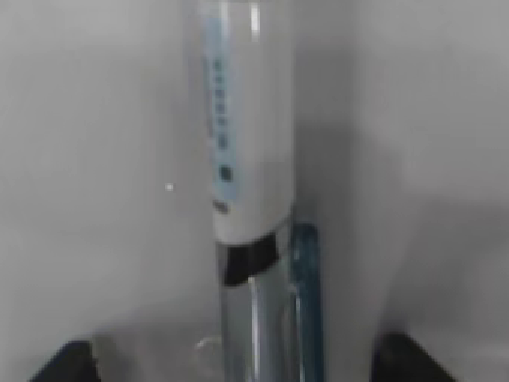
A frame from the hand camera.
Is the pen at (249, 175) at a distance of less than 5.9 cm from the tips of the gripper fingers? yes
